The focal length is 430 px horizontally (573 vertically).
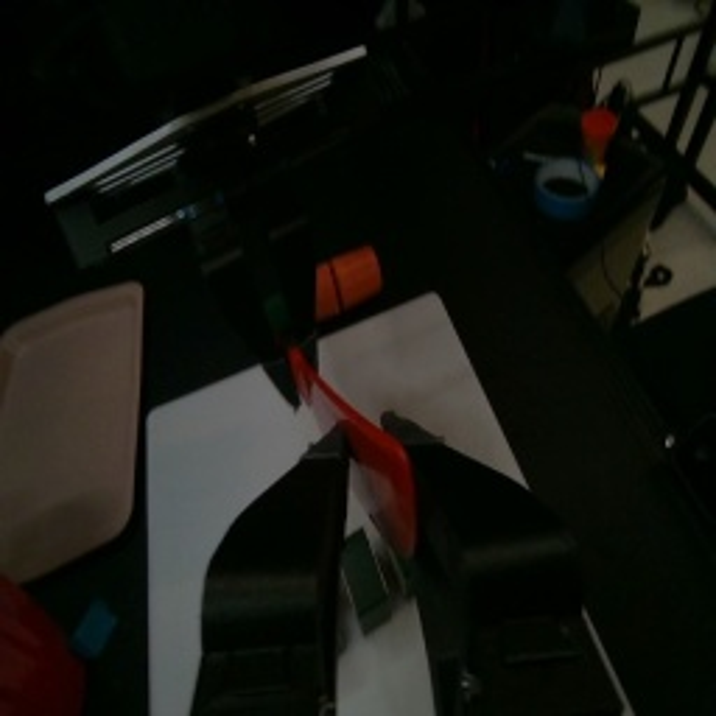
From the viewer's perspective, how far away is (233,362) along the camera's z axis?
374 millimetres

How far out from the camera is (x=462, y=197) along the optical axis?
44.1cm

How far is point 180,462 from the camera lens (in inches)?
13.03

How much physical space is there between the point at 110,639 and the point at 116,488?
0.279 ft

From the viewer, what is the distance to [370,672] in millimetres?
248

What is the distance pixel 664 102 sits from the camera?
74.47 inches

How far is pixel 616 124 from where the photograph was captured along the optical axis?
0.780m

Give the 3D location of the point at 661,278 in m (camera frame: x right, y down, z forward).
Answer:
(1.120, -0.243, 1.578)

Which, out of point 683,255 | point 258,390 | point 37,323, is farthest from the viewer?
point 683,255

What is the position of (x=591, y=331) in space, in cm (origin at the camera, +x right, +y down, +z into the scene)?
(18.6, -2.1, 34.2)

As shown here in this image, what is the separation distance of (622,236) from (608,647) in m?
0.748

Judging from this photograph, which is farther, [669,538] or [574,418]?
[574,418]

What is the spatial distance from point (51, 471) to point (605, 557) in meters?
0.407

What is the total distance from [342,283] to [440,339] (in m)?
0.089

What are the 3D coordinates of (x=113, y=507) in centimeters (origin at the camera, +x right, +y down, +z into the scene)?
(-18.3, 7.9, 31.9)

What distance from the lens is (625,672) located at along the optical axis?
0.233 meters

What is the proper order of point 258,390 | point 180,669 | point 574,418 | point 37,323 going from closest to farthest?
point 180,669
point 574,418
point 258,390
point 37,323

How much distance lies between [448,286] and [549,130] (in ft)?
2.199

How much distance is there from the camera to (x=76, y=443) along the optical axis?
13.93 inches

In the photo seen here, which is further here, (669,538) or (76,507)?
(76,507)

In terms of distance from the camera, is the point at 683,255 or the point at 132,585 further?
the point at 683,255

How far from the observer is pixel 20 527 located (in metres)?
0.323

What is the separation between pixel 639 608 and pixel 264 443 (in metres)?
0.256
